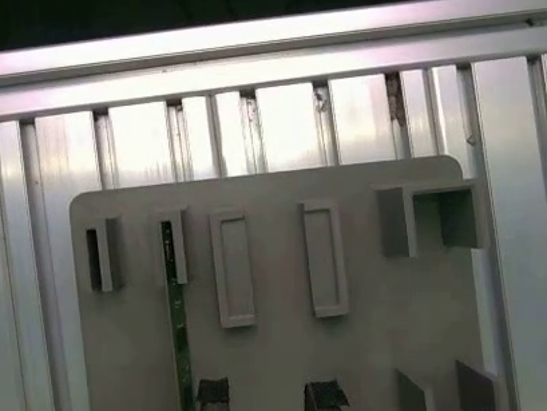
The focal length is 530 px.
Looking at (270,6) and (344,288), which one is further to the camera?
(270,6)

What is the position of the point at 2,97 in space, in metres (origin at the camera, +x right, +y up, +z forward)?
(-0.146, 0.058, 0.273)

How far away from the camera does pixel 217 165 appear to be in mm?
283

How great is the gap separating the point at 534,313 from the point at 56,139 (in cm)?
27.5

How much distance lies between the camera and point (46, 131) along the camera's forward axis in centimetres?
27.5

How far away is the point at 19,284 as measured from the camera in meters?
0.27

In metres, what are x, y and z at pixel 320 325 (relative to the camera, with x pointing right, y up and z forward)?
(0.024, -0.063, 0.278)

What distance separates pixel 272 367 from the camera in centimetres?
27.6

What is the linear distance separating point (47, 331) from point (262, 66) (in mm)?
183

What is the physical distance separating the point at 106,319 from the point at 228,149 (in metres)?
0.11

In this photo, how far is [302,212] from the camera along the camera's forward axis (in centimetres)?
27.3

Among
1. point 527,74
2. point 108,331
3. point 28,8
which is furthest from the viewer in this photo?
point 28,8

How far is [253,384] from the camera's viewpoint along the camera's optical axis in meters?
0.28

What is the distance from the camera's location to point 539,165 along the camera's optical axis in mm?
298

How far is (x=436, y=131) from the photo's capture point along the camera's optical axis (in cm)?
29.6

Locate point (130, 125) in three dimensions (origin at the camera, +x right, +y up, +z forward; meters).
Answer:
(-0.077, 0.043, 0.280)

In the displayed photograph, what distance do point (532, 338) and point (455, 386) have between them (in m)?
0.05

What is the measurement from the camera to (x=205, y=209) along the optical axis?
27.2cm

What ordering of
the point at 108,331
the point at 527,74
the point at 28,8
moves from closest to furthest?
1. the point at 108,331
2. the point at 527,74
3. the point at 28,8

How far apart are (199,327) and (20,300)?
0.10 meters

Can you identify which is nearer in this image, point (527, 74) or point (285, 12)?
point (527, 74)

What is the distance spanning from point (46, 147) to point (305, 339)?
0.17 metres

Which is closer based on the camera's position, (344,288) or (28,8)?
(344,288)
